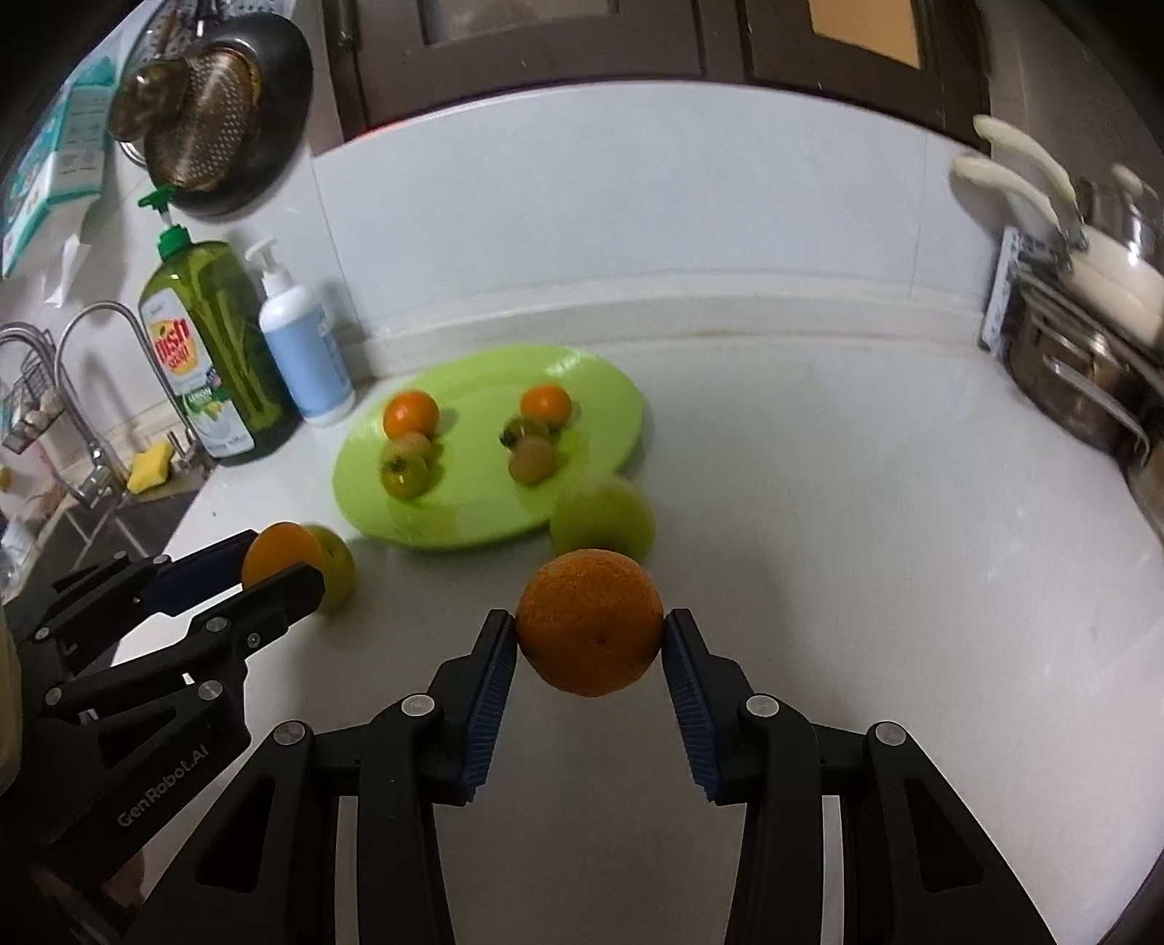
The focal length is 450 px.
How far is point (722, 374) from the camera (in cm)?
34.8
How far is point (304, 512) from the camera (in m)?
0.286
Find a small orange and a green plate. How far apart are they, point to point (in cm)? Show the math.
Small orange: at (591, 608), depth ≈ 10.9 cm
Green plate: at (474, 503), depth ≈ 26.2 cm
Difference in the image plane ≈ 7.3 cm
Depth difference = 26.2 - 10.9 = 15.3 cm
Straight-line distance = √(difference in the image plane² + depth difference²) = √(7.3² + 15.3²) = 17.0 cm
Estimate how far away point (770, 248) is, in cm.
34.8
